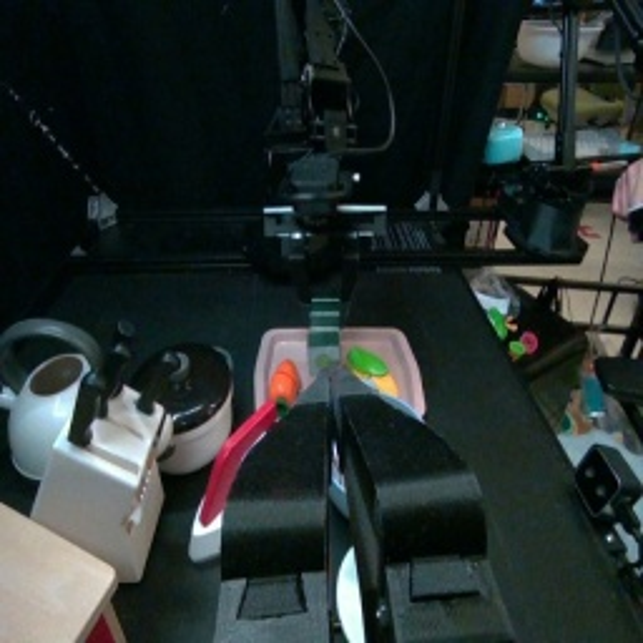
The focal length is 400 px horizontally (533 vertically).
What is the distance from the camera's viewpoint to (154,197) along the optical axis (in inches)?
33.27

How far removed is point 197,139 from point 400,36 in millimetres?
434

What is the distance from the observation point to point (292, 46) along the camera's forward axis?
482 mm

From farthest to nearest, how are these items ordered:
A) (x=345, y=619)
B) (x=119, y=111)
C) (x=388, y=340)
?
(x=119, y=111) > (x=388, y=340) > (x=345, y=619)

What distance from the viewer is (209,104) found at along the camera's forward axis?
78.0cm

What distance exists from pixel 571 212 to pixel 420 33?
0.385 metres

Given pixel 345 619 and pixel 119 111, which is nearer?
pixel 345 619

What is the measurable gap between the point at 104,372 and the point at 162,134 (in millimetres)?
635

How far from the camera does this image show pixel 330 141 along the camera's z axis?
419 mm

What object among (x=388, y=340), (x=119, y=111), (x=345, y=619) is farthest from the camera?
(x=119, y=111)

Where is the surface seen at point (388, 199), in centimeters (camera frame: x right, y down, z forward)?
(15.0, -21.5, 90.3)

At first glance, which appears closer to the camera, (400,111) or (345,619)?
(345,619)

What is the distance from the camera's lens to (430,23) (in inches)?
29.85

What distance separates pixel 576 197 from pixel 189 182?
0.724 meters

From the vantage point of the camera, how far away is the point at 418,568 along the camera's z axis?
0.236ft

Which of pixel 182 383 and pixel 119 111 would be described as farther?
pixel 119 111

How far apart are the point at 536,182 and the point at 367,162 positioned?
1.118 ft

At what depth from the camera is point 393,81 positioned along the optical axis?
2.616ft

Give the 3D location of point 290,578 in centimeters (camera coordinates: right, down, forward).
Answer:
(-0.6, 3.5, 7.1)

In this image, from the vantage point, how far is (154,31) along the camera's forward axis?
723 millimetres

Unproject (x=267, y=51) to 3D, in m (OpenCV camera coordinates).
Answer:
(-0.106, -0.393, 0.751)

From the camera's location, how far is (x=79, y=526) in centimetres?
29.3

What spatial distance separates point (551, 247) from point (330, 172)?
1.451 feet
